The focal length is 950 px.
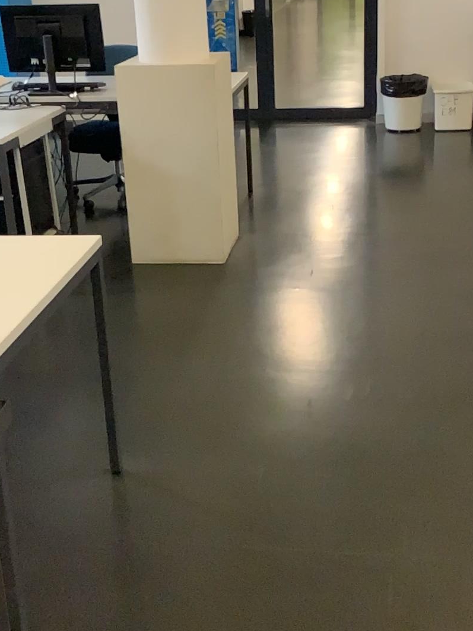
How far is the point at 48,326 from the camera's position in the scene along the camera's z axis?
3.92 m

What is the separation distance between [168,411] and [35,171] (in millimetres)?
1843

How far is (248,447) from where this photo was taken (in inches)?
116

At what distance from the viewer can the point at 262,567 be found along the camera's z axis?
2.39 metres

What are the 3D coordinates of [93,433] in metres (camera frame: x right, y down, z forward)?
(-0.46, 0.38, 3.07)

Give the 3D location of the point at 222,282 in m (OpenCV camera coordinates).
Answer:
(-0.06, -0.15, 4.30)

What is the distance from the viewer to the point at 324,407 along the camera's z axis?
3.15 meters

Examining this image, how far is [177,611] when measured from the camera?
88.4 inches

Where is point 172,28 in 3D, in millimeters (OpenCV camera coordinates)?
(-292, -1320, 4287)

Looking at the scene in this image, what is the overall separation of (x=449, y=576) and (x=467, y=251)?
249cm

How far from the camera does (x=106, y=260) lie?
4.52 m

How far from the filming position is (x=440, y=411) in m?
3.08

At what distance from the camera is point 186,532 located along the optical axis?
254 cm

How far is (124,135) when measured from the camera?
4.45 metres
